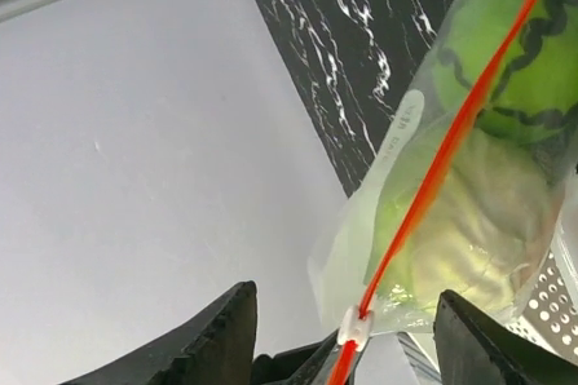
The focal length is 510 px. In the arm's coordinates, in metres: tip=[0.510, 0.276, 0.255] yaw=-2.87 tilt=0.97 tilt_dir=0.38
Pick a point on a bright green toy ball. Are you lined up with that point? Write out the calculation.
Bright green toy ball: at (551, 82)
Spot straight below the gripper: right of the image
Error right in the image ≈ -0.037 m
Error up in the image ≈ -0.010 m
Image right, in the arm's axes = (cos(yaw), sin(yaw)) = (cos(-2.87), sin(-2.87)) = (-0.963, -0.268)
Image up, in the arm's axes = (-sin(yaw), cos(yaw)) = (0.268, -0.963)
Move = error right · image right + error up · image up = -0.037 · (-0.963, -0.268) + (-0.010) · (0.268, -0.963) = (0.033, 0.020) m
Target = tip + move = (0.510, 0.276) + (0.033, 0.020) = (0.543, 0.296) m
Distance to move = √(0.033² + 0.020²) = 0.039 m
Lined up (within 0.02 m)? 0.039 ≥ 0.02, so no
